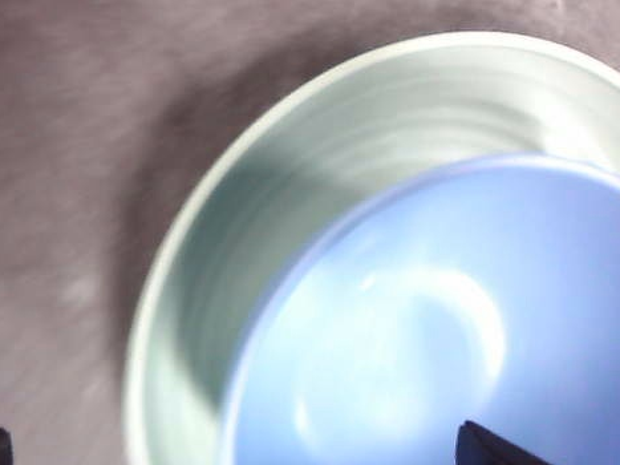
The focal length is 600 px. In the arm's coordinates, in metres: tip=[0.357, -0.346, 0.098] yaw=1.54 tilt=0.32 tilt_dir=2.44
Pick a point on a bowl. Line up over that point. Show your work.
Bowl: at (400, 416)
Spot straight below the gripper: (223, 412)
Gap right in the picture ≈ 0.067 m
Gap up in the picture ≈ -0.018 m
Picture right, in the arm's axes = (cos(yaw), sin(yaw)) = (cos(1.54), sin(1.54)) = (0.031, 1.000)
Picture up, in the arm's axes = (-sin(yaw), cos(yaw)) = (-1.000, 0.031)
Move = gap right · picture right + gap up · picture up = 0.067 · (0.031, 1.000) + (-0.018) · (-1.000, 0.031) = (0.020, 0.066) m
Target = tip + move = (0.357, -0.346) + (0.020, 0.066) = (0.377, -0.280) m
Length of the move = √(0.020² + 0.066²) = 0.069 m
Lined up before the move (within 0.02 m)? 0.069 ≥ 0.02, so no
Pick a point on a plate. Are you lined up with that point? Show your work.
Plate: at (240, 242)
Spot straight below the gripper: (223, 412)
Gap right in the picture ≈ 0.014 m
Gap up in the picture ≈ 0.039 m
Picture right, in the arm's axes = (cos(yaw), sin(yaw)) = (cos(1.54), sin(1.54)) = (0.031, 1.000)
Picture up, in the arm's axes = (-sin(yaw), cos(yaw)) = (-1.000, 0.031)
Move = gap right · picture right + gap up · picture up = 0.014 · (0.031, 1.000) + 0.039 · (-1.000, 0.031) = (-0.039, 0.015) m
Target = tip + move = (0.357, -0.346) + (-0.039, 0.015) = (0.318, -0.331) m
Length of the move = √((-0.039)² + 0.015²) = 0.042 m
Lined up (within 0.02 m)? 0.042 ≥ 0.02, so no
